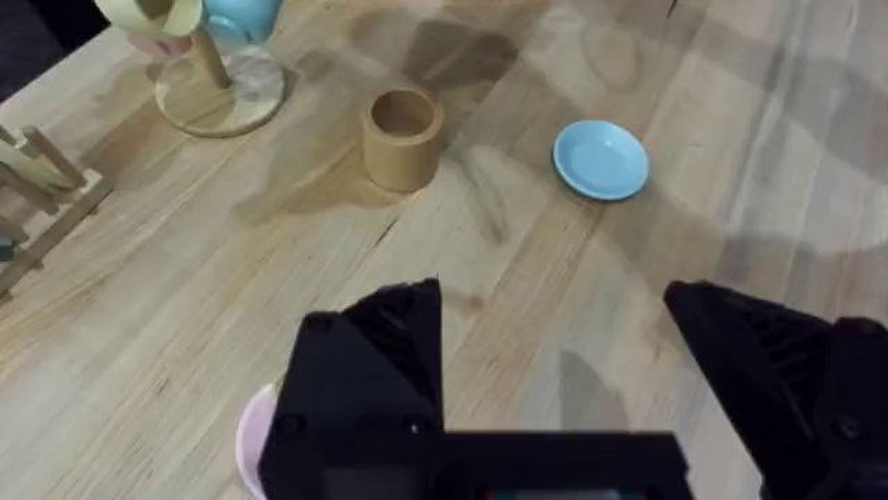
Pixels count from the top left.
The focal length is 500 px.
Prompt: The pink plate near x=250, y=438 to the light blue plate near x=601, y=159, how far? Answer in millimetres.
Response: About 333 millimetres, straight-line.

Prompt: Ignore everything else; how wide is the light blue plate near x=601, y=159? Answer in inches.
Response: Maybe 3 inches.

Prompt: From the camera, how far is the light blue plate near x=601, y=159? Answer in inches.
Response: Its depth is about 17 inches.

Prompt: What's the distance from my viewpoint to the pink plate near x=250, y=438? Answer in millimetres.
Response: That's 295 millimetres.

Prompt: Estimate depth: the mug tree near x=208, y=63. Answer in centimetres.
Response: I'd estimate 39 centimetres.

